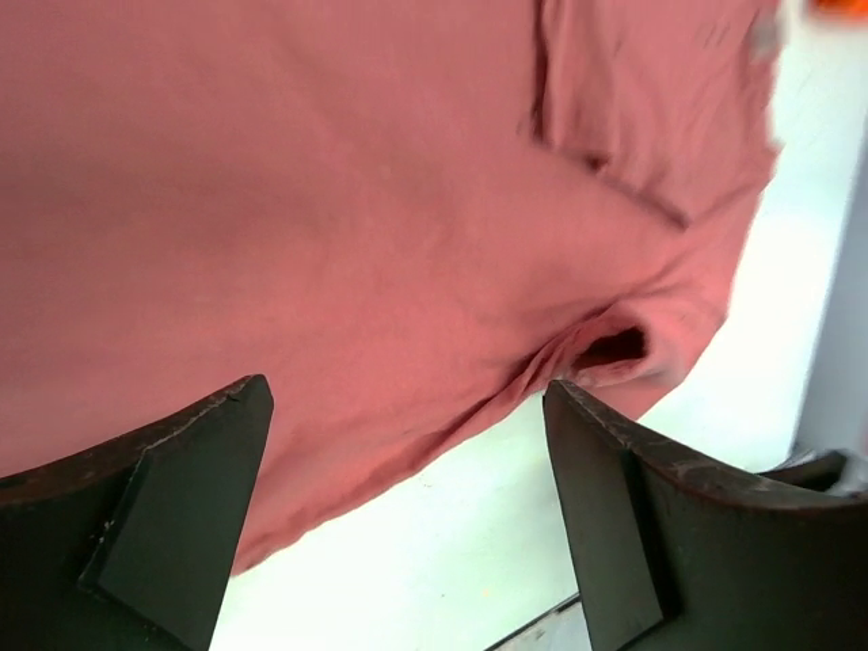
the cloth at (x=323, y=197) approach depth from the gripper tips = 103 millimetres
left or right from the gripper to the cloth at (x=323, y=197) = Left
